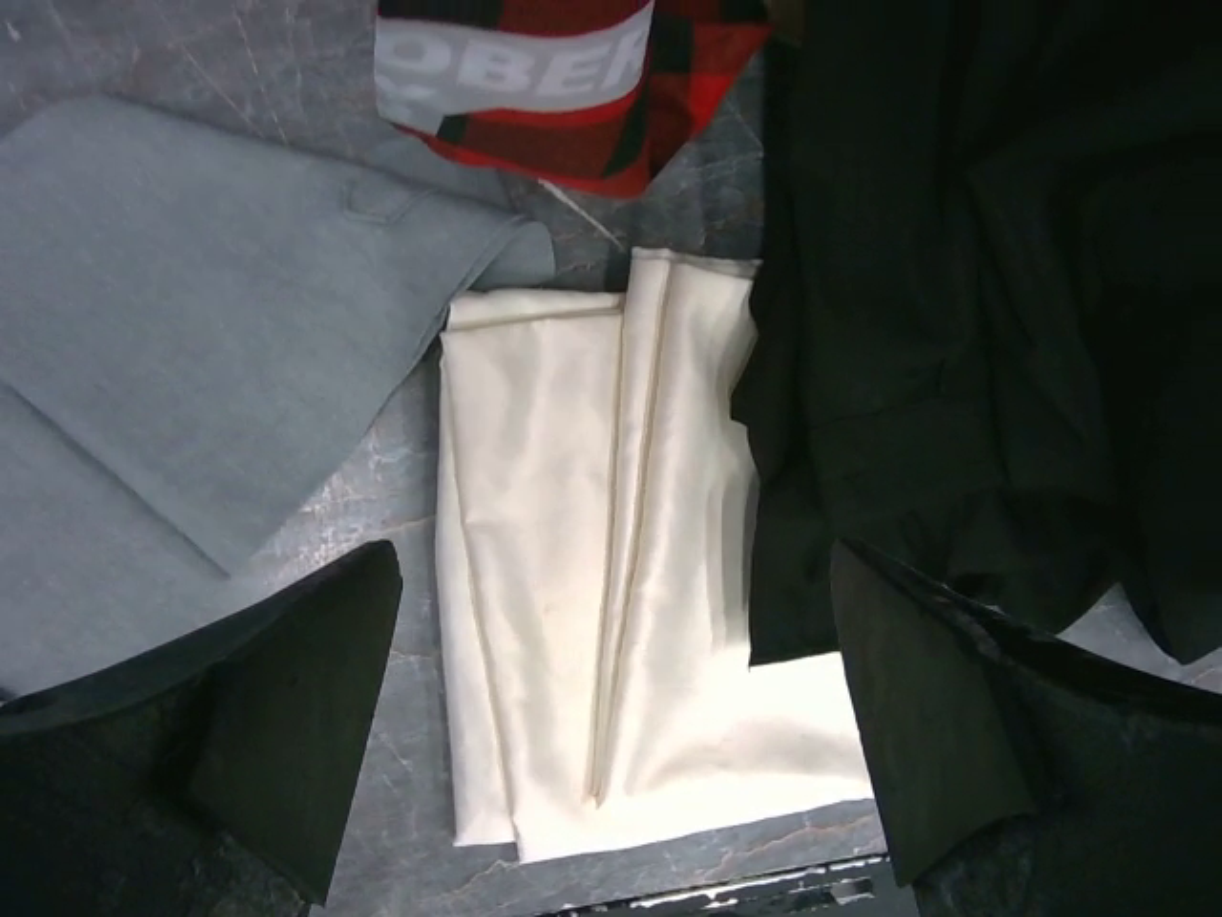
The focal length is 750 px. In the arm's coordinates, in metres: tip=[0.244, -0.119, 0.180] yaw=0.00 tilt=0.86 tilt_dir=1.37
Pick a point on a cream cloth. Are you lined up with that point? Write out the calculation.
Cream cloth: at (613, 725)
Spot straight below the gripper: (532, 492)
Error right in the picture ~ 0.033 m
Error up in the picture ~ -0.098 m
Picture right, in the arm's axes = (cos(yaw), sin(yaw)) = (cos(0.00), sin(0.00)) = (1.000, 0.000)
Picture up, in the arm's axes = (-sin(yaw), cos(yaw)) = (0.000, 1.000)
Move = error right * picture right + error up * picture up = 0.033 * (1.000, 0.000) + (-0.098) * (0.000, 1.000) = (0.033, -0.098) m
Target = tip + move = (0.244, -0.119) + (0.033, -0.098) = (0.277, -0.217) m
Distance to move = sqrt(0.033**2 + (-0.098)**2) = 0.103 m
Lined up (within 0.02 m)? 0.103 >= 0.02, so no
